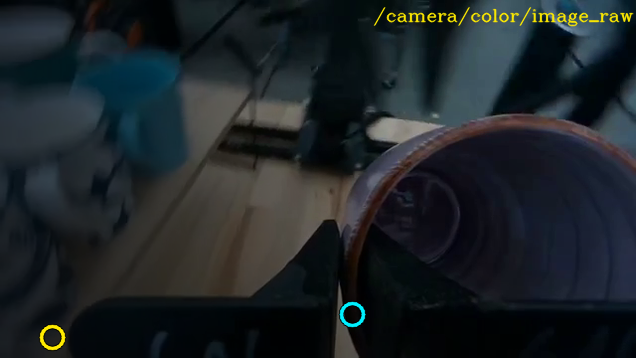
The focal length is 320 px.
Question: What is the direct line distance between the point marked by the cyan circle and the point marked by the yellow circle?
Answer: 25.3 centimeters.

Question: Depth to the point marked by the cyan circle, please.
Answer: 8.6 centimeters.

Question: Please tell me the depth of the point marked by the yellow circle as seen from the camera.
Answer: 22.5 centimeters.

